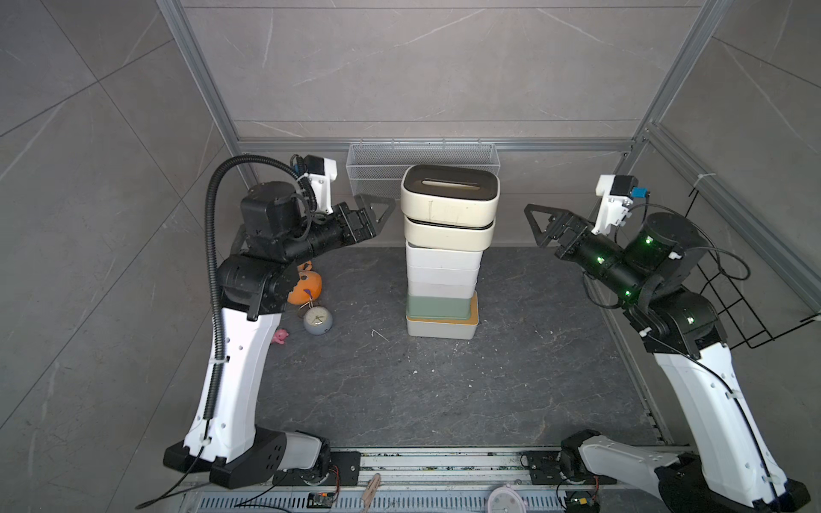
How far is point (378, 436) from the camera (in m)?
0.803
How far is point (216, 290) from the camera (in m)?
0.366
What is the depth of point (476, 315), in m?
0.920
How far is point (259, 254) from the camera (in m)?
0.413
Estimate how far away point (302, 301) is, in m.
1.000
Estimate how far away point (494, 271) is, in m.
1.155
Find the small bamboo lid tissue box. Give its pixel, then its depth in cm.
(427, 289), 82.7 cm
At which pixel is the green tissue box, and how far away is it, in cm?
(417, 306), 88.5 cm
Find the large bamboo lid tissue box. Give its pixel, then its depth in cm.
(449, 328), 96.1 cm
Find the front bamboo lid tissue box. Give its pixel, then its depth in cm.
(418, 276), 78.1 cm
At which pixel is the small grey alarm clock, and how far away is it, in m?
(317, 319), 0.969 m
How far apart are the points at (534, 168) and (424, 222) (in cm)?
54.8
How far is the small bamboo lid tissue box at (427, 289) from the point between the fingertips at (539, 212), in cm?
36.6
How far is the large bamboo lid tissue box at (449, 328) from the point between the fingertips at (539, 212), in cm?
50.8
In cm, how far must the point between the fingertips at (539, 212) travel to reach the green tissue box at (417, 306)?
44.4
